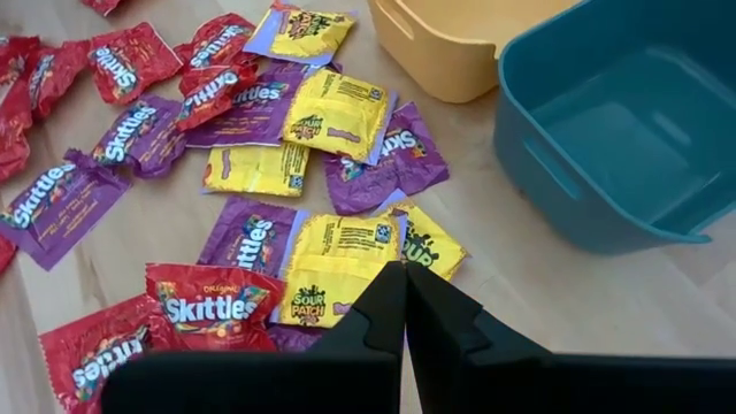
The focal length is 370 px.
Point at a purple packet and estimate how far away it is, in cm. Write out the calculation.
Position in the image: (58, 211)
Opposite edges: (35, 179), (87, 231)
Size in the image = √((87 - 35)² + (231 - 179)²) = 74 px
Physical size ≈ 5.7 cm
Depth = focal length · physical size / size in the image = 370 · 5.7 / 74 = 28.5 cm
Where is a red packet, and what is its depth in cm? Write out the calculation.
Position in the image: (219, 300)
Opposite edges: (161, 306), (272, 310)
Size in the image = √((272 - 161)² + (310 - 306)²) = 111 px
Physical size ≈ 6.4 cm
Depth = focal length · physical size / size in the image = 370 · 6.4 / 111 = 21.3 cm
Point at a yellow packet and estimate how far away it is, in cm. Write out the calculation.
Position in the image: (251, 168)
Opposite edges: (254, 193), (257, 147)
Size in the image = √((257 - 254)² + (193 - 147)²) = 46 px
Physical size ≈ 3.5 cm
Depth = focal length · physical size / size in the image = 370 · 3.5 / 46 = 28.2 cm
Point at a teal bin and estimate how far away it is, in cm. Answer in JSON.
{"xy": [614, 139], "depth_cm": 27.5}
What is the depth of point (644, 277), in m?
0.237
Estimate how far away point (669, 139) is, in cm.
27.1
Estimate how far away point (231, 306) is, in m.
0.217
